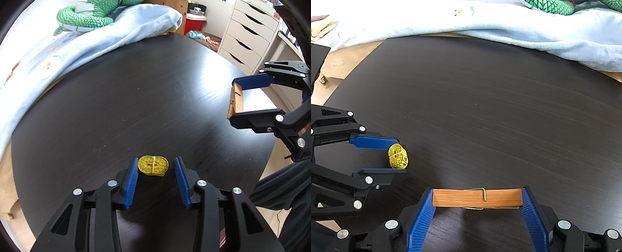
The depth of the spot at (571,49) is 24.5 cm.
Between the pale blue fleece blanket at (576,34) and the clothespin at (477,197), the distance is 32.3 cm.
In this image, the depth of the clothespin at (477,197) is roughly 10.7 cm.
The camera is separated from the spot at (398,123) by 22.6 cm.
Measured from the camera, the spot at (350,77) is 33.5 cm away.
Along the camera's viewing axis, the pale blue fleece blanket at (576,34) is 24.4 cm out.
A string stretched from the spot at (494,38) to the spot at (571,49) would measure 14.4 cm.
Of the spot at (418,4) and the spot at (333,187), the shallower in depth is the spot at (333,187).
